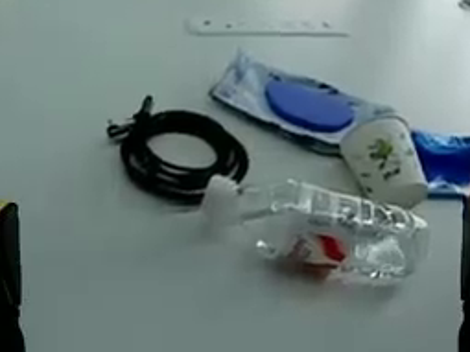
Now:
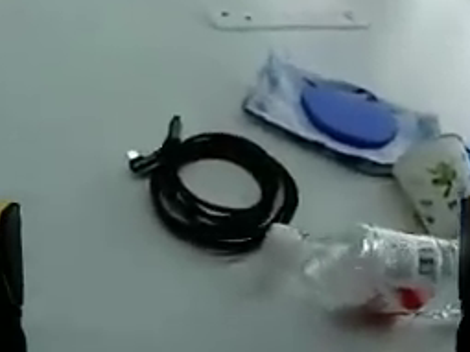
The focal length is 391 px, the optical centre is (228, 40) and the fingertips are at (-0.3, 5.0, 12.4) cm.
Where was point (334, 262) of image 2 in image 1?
[267, 212]
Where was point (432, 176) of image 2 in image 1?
[370, 151]
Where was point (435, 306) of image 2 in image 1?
[366, 264]
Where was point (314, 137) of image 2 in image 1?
[270, 119]
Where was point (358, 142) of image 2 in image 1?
[313, 126]
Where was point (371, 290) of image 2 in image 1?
[295, 236]
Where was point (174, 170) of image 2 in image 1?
[144, 140]
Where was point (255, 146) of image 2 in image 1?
[215, 123]
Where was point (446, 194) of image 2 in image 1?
[382, 166]
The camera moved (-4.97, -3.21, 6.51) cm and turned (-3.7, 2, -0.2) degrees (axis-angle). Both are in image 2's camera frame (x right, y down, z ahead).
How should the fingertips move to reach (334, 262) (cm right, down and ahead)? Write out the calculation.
Same point in image 1: (267, 212)
Lens distortion: too large to triangulate
Depth by eye ≈ 23.7 cm
Right of the camera ≈ 7.5 cm
Down from the camera ≈ 15.7 cm
Offset = (right, down, depth) - fingertips = (7.5, 15.7, 23.7) - (-0.3, 5.0, 12.4) = (7.8, 10.7, 11.3) cm
Would closing now pinch that exact spot? no
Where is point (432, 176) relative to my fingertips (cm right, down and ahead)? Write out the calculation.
Same point in image 1: (370, 151)
Lens distortion: too large to triangulate
Depth by eye ≈ 27.7 cm
Right of the camera ≈ 16.8 cm
Down from the camera ≈ 11.2 cm
Offset = (right, down, depth) - fingertips = (16.8, 11.2, 27.7) - (-0.3, 5.0, 12.4) = (17.1, 6.2, 15.3) cm
Would closing now pinch that exact spot? no
